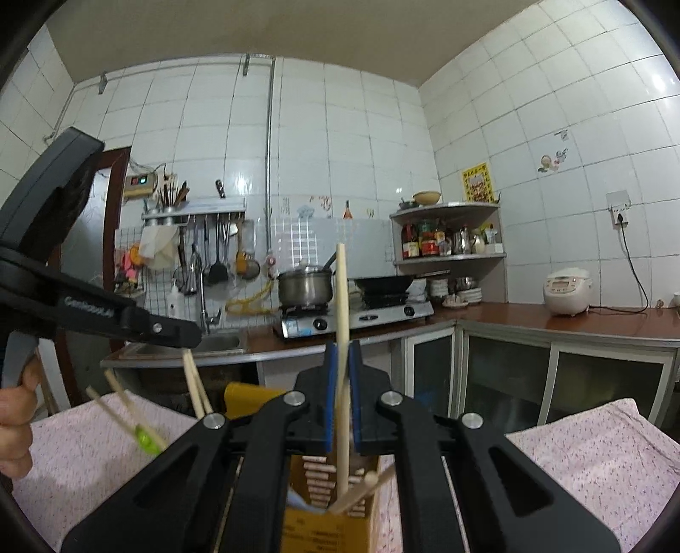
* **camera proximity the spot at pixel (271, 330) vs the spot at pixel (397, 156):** the spot at pixel (271, 330)
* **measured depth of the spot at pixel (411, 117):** 185 cm
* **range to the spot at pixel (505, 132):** 124 cm
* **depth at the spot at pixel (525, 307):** 116 cm
